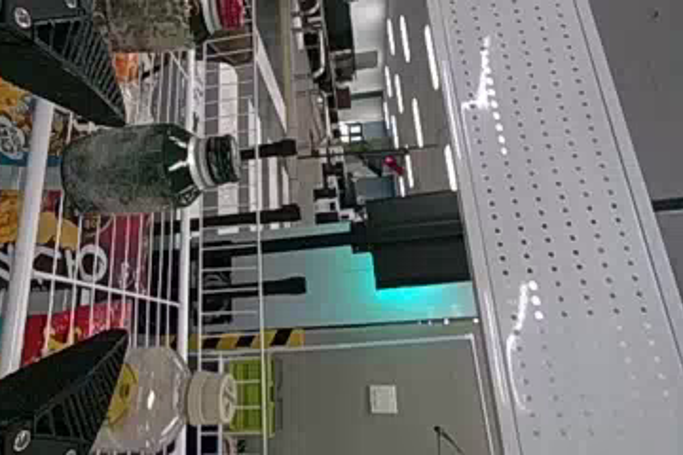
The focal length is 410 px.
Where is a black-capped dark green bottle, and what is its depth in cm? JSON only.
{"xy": [124, 167], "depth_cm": 29.8}
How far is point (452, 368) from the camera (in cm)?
181.4
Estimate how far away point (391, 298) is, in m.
2.047
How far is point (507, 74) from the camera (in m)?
0.513
